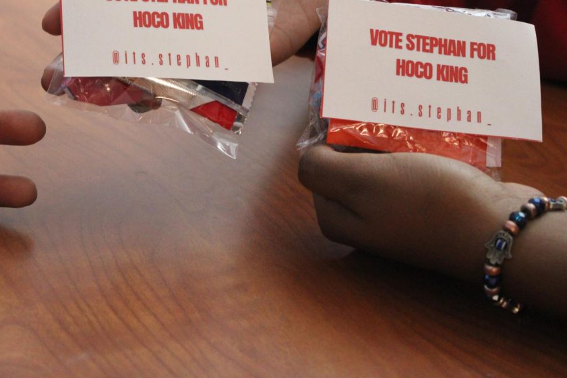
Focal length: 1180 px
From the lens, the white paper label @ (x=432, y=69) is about 502 mm away.
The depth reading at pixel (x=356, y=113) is 495 mm.
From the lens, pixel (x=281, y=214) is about 521 mm away.
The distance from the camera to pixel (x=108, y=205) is 521 mm.
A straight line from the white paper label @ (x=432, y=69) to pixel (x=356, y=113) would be 39 mm long.
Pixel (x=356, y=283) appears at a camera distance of 474 mm.
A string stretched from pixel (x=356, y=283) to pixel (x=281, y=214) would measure 58 mm.
